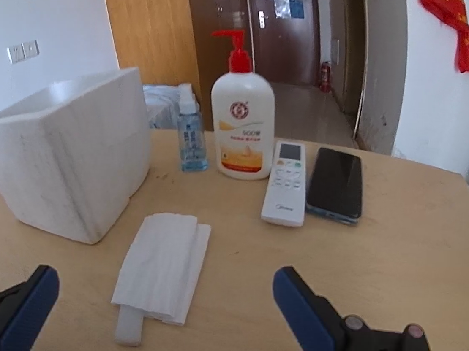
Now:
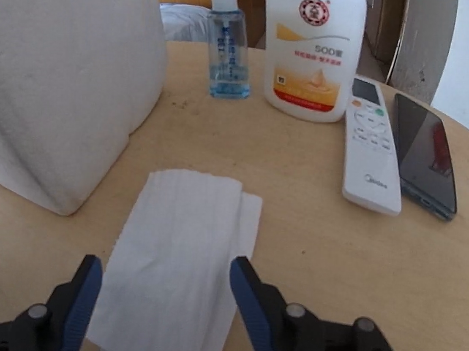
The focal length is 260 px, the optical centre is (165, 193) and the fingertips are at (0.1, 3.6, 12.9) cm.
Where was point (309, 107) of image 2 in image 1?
[244, 171]
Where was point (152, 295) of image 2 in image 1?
[149, 275]
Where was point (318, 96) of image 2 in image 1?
[249, 163]
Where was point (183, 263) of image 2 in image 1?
[165, 260]
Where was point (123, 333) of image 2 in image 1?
[134, 294]
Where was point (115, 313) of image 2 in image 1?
[128, 285]
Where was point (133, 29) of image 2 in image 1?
[132, 129]
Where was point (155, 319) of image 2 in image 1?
[151, 286]
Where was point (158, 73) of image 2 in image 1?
[146, 156]
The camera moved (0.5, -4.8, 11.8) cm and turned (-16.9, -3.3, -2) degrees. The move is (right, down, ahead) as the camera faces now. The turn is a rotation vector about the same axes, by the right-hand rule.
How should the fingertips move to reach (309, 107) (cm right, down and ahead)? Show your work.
Match in image 1: (244, 171)
Lens distortion: too large to triangulate
Estimated depth ~ 19.0 cm
Right of the camera ~ 12.4 cm
Down from the camera ~ -7.4 cm
Offset = (right, down, depth) - fingertips = (12.4, -7.4, 19.0) - (0.1, 3.6, 12.9) = (12.3, -11.0, 6.1) cm
Is that point where the fingertips would close? no
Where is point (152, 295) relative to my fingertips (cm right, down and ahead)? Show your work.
Match in image 1: (149, 275)
Lens distortion: small
With the camera's turn undone = (149, 275) rotated by (16.9, 3.3, 2) degrees = (163, 195)
Shift in y = 195 - 295 = -100 px
Pixels from centre = 195 - 193 = 2 px
Depth = (focal length * move down - pixels from centre * move ahead) / shift = (260 * (-4.8) - 2 * 11.8) / (-100) = (-1248 - 23.6) / (-100) = -1271.6 / (-100) = 12.7 cm
Right of the camera ~ -0.7 cm
Down from the camera ~ 5.3 cm
Offset = (right, down, depth) - fingertips = (-0.7, 5.3, 12.7) - (0.1, 3.6, 12.9) = (-0.8, 1.7, -0.2) cm
Is that point where the fingertips would close? maybe
